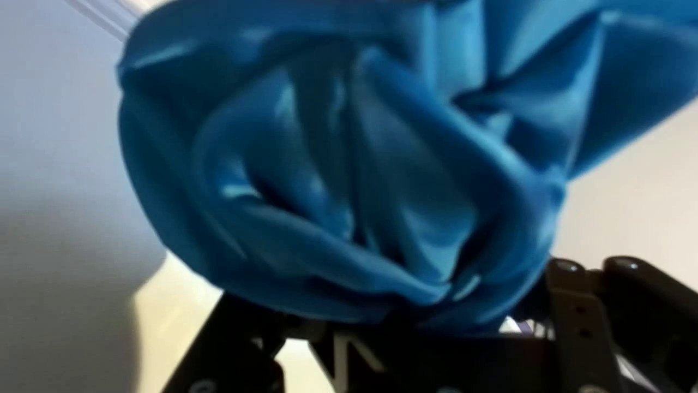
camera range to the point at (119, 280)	0.146 metres
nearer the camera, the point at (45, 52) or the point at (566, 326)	the point at (566, 326)
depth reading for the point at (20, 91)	0.158 metres
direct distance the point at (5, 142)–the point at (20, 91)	0.031 metres
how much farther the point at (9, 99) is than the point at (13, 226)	0.025 metres
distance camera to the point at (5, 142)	0.139 metres
